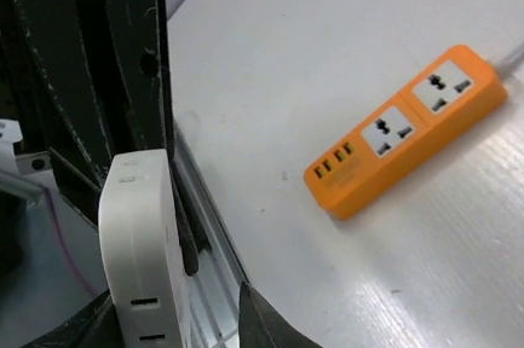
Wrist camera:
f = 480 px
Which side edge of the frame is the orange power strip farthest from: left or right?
Left.
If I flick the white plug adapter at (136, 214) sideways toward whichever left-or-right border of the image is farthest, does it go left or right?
Right.
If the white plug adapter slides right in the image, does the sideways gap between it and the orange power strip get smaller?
Yes.
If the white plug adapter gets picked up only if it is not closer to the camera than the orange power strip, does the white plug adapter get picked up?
No.
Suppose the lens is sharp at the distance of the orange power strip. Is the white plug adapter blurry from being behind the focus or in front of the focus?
In front of the focus.
